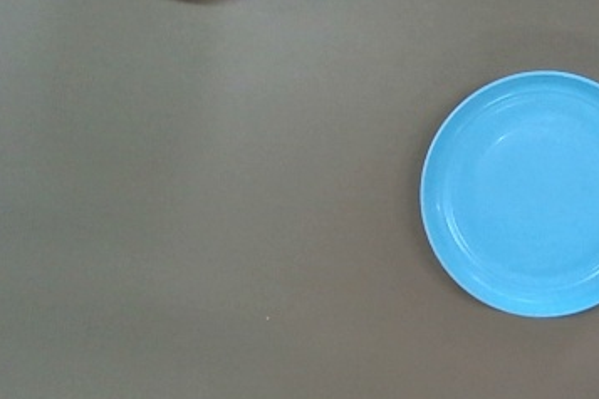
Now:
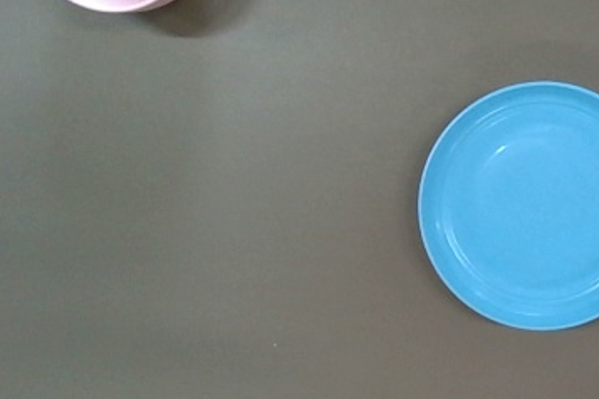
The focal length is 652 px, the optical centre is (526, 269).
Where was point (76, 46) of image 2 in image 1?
[80, 4]
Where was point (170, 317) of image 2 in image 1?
[162, 285]
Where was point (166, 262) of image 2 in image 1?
[162, 229]
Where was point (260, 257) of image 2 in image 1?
[258, 229]
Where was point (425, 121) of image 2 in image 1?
[431, 103]
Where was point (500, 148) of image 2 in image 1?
[505, 134]
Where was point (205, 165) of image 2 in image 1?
[206, 133]
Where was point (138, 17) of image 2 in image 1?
out of view
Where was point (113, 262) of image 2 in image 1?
[107, 226]
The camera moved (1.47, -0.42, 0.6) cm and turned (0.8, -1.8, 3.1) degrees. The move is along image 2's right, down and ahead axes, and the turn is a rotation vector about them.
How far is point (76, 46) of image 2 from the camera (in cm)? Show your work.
Match in image 1: (80, 4)
Lens distortion: too large to triangulate
Estimated depth ≈ 52.5 cm
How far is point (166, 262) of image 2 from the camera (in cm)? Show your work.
Match in image 1: (162, 229)
Lens distortion: small
Corrected for the turn = (162, 229) rotated by (-0.8, 1.8, -3.1) degrees = (187, 258)
Parallax in x = 187 − 166 = 21 px
Pixels from centre = 187 − 526 = -339 px
Depth = (focal length × move right − pixels from centre × move ahead) / parallax = (652 × 1.47 − (-339) × 0.6) / 21 = (958.44 − (-203.4)) / 21 = 1161.84 / 21 = 55.3 cm
